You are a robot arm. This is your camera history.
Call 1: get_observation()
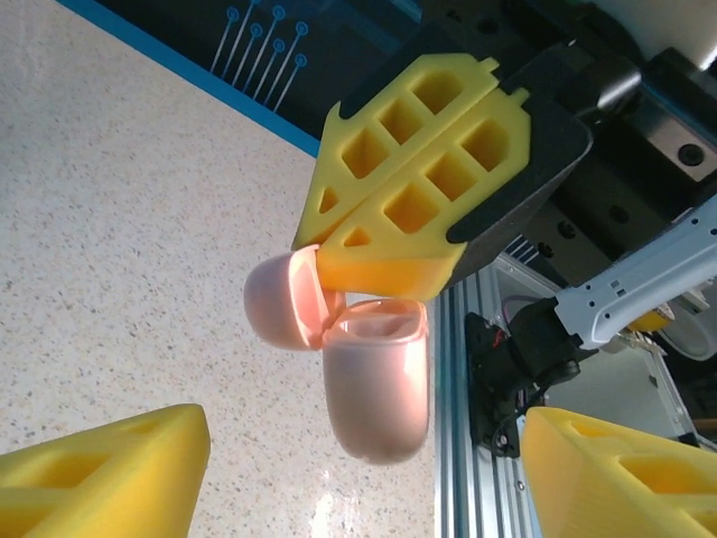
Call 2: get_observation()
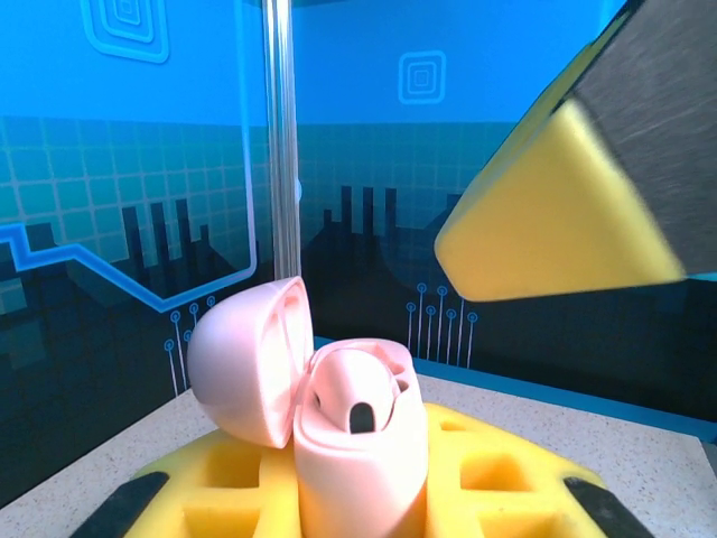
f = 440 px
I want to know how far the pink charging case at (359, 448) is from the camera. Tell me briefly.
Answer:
Roughly 0.057 m from the viewpoint.
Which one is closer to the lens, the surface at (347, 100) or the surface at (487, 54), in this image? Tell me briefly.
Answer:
The surface at (487, 54) is in front.
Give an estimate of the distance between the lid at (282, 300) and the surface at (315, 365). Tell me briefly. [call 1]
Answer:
Looks like 0.375 m.
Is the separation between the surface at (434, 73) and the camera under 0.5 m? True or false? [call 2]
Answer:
False.
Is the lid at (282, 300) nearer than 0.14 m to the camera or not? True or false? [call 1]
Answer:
True.
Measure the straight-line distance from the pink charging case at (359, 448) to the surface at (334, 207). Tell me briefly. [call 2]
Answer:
Looks like 0.760 m.
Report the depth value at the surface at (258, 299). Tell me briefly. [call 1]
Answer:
Close to 0.086 m.
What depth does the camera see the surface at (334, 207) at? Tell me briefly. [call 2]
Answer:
I'd estimate 0.803 m.
